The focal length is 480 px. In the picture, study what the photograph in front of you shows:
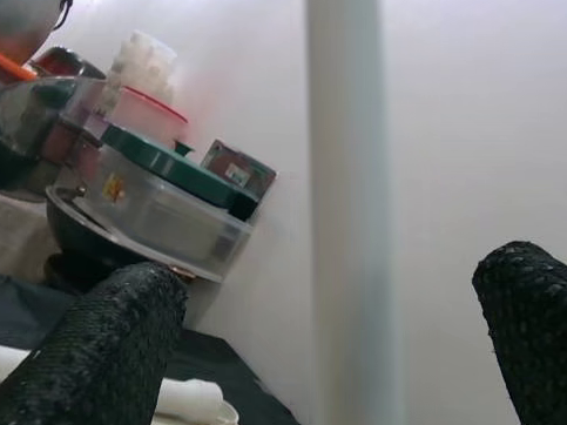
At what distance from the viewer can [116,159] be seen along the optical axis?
3.409ft

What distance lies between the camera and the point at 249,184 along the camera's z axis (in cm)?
117.3

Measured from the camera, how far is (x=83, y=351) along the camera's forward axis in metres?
0.064

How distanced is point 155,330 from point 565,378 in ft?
0.218

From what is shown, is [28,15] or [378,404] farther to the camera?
[28,15]

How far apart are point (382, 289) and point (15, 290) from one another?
74.6 cm

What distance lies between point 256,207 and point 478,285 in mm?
1040

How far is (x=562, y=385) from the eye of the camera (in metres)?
0.070

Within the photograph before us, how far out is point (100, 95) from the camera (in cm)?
123.4

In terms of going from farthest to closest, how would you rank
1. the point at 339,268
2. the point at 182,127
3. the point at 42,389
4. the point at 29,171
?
the point at 182,127 > the point at 29,171 > the point at 339,268 > the point at 42,389

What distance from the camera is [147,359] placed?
81mm

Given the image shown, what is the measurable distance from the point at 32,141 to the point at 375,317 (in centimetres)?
124.9

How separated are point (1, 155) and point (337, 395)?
4.048ft

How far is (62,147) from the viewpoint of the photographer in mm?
1214

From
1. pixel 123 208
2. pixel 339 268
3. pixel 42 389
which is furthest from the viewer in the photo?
pixel 123 208

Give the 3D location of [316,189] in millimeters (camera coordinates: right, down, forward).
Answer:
(6, -4, 92)

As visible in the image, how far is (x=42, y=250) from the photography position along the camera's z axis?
1.094 metres

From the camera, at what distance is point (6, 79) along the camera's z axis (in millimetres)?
1069

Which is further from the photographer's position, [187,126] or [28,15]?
[187,126]

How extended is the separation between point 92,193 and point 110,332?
107.9 centimetres

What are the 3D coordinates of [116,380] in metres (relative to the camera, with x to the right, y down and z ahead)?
(-0.024, 0.025, 0.069)

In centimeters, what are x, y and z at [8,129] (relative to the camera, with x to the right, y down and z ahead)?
(-62.7, -18.8, 111.3)
